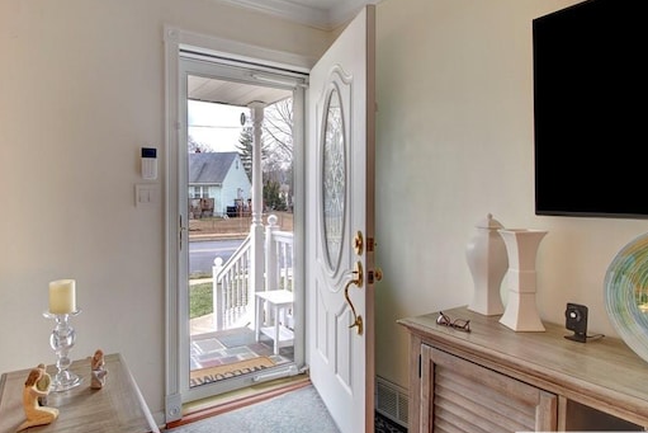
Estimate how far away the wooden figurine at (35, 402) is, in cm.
107.0
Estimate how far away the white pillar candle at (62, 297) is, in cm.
130.8
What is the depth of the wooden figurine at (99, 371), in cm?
126.4
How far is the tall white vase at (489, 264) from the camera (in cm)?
149.3
